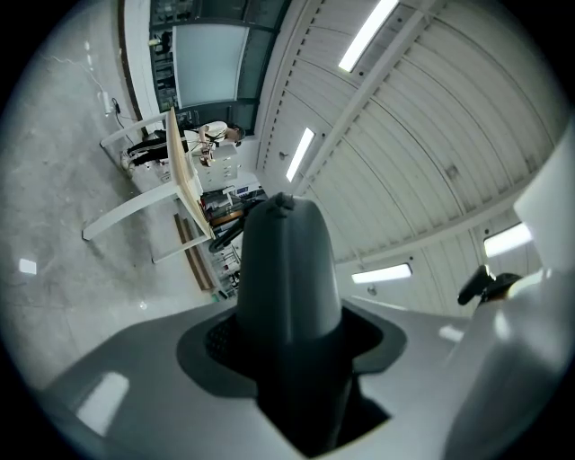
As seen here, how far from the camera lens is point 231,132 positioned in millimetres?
1673

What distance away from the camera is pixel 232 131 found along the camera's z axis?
1671 mm
